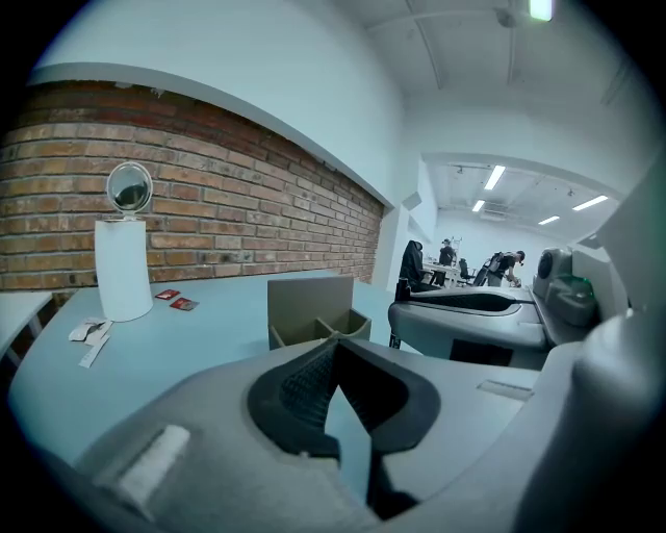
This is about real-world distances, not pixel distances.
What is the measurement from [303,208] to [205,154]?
0.516 metres

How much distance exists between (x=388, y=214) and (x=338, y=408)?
169.5 cm

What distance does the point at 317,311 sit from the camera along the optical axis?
0.783ft

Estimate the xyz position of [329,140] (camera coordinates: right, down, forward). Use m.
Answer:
(-0.026, -0.621, 0.665)

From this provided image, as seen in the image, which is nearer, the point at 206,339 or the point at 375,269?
the point at 206,339

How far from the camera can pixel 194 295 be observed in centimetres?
37.0

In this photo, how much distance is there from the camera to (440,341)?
7.0 cm

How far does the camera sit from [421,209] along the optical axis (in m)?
2.509

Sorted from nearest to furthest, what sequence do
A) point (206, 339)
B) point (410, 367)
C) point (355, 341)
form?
1. point (410, 367)
2. point (355, 341)
3. point (206, 339)

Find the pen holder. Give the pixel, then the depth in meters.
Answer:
(312, 310), 0.232 meters

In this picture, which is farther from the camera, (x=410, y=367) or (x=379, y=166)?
(x=379, y=166)

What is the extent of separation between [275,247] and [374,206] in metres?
1.093

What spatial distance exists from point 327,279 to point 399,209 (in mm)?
1572

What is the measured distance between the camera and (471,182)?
2858mm

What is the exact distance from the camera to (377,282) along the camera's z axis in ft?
5.611

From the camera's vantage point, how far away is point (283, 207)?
2.353ft

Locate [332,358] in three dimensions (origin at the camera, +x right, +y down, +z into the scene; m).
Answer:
(-0.001, 0.062, 0.094)

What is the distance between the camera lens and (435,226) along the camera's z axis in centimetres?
425.7
